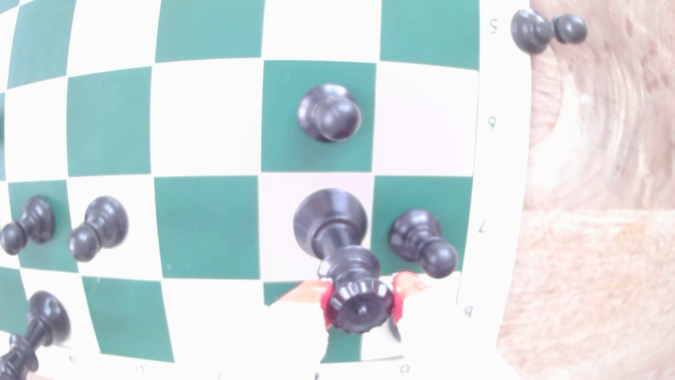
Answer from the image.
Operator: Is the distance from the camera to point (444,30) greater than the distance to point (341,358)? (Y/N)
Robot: N.
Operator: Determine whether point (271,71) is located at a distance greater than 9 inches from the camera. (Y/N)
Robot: N.
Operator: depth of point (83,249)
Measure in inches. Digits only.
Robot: 4
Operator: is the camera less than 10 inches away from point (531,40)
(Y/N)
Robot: Y.
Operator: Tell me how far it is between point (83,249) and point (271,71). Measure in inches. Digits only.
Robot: 3
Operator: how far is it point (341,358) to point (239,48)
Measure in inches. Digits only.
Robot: 5
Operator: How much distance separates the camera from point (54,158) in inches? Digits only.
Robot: 5
